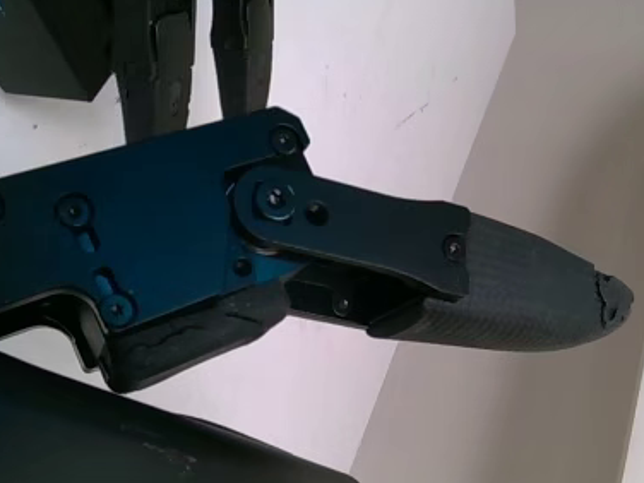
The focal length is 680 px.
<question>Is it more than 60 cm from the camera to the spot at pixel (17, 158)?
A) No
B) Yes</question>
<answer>A)</answer>
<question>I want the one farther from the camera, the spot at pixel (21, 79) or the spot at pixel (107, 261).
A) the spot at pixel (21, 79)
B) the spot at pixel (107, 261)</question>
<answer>A)</answer>
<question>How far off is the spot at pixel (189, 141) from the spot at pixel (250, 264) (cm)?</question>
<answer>2 cm</answer>
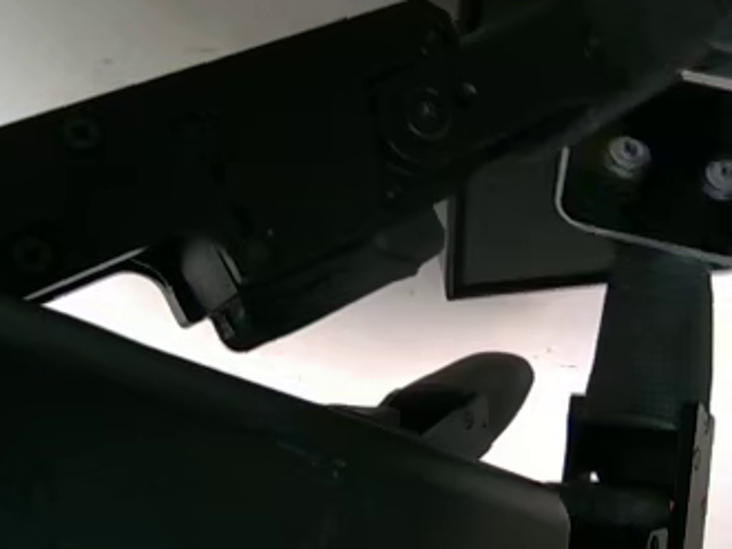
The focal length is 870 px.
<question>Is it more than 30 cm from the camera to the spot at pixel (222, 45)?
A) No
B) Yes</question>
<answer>A)</answer>
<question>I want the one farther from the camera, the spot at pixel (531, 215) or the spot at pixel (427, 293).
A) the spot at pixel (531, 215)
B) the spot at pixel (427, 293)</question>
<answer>B)</answer>
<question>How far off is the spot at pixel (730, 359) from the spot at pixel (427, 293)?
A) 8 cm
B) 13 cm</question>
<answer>B)</answer>
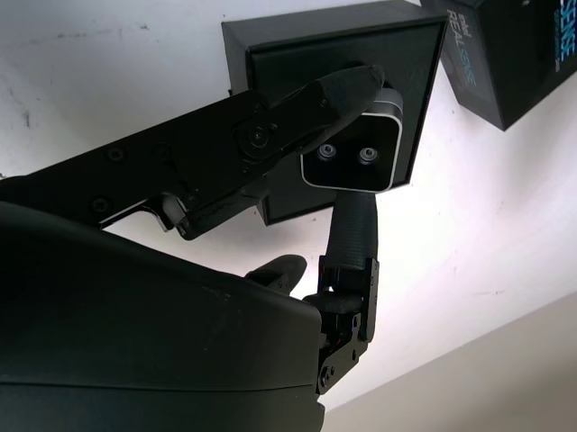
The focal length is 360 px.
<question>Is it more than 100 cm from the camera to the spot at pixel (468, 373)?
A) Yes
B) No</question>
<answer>B)</answer>
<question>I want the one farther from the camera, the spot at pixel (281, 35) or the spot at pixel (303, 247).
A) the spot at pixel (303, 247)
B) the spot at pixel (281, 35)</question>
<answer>A)</answer>
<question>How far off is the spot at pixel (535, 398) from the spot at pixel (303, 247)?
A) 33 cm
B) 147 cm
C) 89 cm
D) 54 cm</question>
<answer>C)</answer>
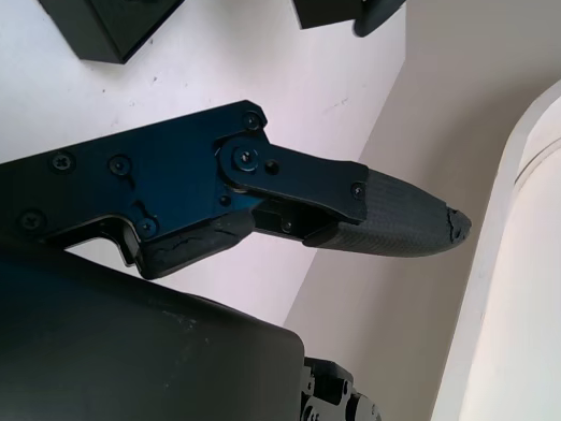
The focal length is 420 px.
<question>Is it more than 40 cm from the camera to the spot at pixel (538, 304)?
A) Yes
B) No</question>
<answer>A)</answer>
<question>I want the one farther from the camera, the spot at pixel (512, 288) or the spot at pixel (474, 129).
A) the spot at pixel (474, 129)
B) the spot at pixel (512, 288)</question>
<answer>A)</answer>
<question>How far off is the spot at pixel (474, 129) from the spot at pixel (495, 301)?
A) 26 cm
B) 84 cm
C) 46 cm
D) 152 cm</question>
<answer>C)</answer>
